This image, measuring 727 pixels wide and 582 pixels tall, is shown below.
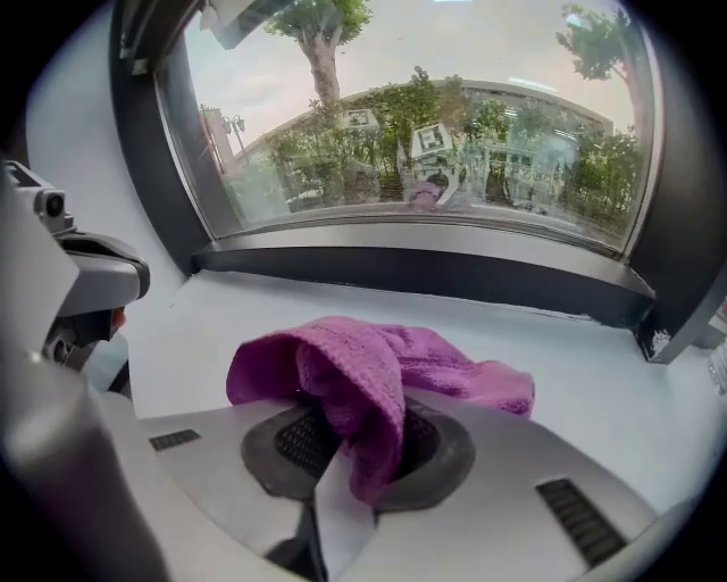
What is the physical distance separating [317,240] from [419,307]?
13.6 centimetres

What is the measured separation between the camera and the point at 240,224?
37.0 cm

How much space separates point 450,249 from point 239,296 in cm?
29.6

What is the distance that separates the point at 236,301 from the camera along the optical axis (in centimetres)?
23.2

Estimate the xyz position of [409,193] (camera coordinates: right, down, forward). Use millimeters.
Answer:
(57, -126, 188)

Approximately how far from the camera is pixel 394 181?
186 millimetres

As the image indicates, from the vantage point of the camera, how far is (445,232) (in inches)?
6.09

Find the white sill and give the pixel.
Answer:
(591, 374)

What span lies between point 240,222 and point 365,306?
425 millimetres

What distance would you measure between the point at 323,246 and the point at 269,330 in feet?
0.36

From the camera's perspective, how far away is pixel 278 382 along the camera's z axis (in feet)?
0.28

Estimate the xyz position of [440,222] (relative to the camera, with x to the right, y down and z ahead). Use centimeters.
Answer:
(8.8, -8.5, 17.7)

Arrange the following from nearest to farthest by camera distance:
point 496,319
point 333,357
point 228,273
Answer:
point 333,357
point 496,319
point 228,273

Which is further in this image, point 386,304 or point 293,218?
point 293,218

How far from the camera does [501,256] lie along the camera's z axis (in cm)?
11.3

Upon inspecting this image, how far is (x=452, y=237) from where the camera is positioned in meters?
0.15

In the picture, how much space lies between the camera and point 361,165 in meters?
0.19

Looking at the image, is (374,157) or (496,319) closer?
(496,319)
